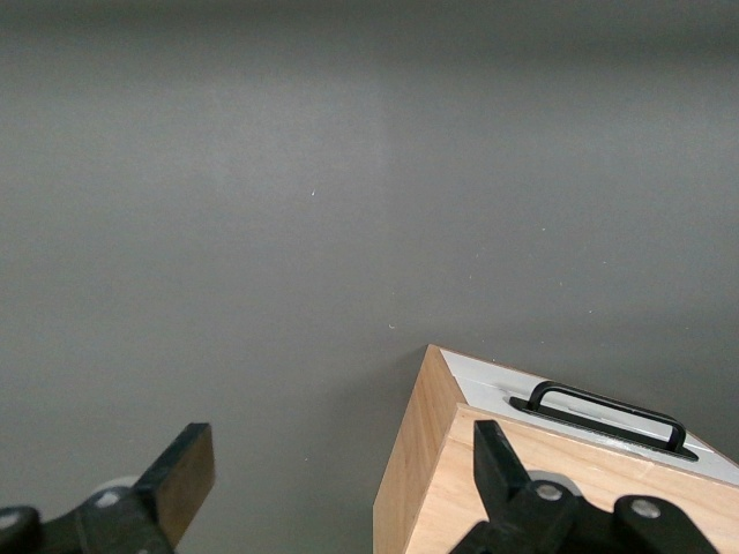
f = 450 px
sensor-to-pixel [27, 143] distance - 56.8 centimeters
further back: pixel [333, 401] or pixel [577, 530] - Pixel [333, 401]
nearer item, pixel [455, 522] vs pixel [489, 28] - Pixel [455, 522]
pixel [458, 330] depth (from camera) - 60.7 centimeters
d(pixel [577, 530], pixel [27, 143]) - 71.6 centimeters
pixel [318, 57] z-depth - 55.6 centimeters
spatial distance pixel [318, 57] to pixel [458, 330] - 39.7 centimeters
